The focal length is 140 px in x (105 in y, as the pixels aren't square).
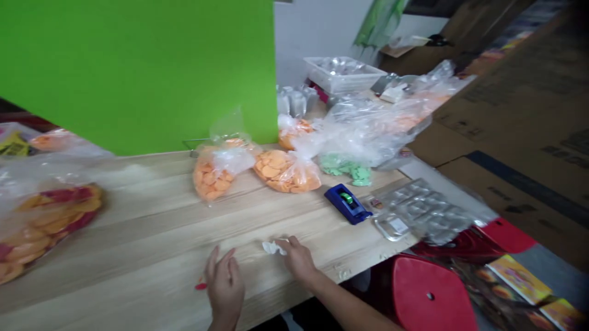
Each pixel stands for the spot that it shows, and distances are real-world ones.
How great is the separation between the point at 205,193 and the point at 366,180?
1.847ft

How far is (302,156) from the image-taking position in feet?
1.646

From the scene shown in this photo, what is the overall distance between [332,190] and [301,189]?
0.103 meters

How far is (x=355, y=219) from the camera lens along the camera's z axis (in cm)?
43.1

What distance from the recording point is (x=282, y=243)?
373mm

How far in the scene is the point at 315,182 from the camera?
502 millimetres

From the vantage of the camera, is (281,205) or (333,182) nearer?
(281,205)

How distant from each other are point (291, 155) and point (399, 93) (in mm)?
1020

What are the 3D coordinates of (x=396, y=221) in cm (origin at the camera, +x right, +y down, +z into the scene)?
(29.4, 22.7, 42.9)

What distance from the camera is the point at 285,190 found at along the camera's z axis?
48.4 cm

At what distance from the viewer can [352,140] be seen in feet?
1.432

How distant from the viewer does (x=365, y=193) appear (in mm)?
534

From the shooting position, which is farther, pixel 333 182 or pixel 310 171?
pixel 333 182

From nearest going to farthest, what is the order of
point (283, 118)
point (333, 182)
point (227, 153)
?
point (227, 153)
point (333, 182)
point (283, 118)

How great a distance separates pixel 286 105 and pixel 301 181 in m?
0.441

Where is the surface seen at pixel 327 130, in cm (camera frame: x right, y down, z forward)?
(9.8, -15.0, 47.9)

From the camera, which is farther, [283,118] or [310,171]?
[283,118]

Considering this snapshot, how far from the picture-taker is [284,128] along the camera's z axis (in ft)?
1.990

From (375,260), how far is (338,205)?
20.5 centimetres

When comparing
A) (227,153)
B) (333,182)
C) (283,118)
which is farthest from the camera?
(283,118)

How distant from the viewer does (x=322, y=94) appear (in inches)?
36.17

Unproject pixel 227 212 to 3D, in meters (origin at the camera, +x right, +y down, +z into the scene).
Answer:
(-0.221, 0.200, 0.451)

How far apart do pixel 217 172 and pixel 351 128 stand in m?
0.441
